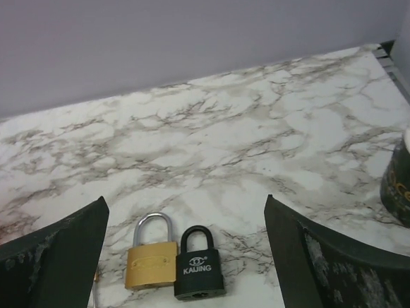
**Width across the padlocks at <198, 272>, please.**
0.05 m.

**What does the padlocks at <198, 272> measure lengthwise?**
0.09 m.

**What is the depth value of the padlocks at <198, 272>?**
0.31 m.

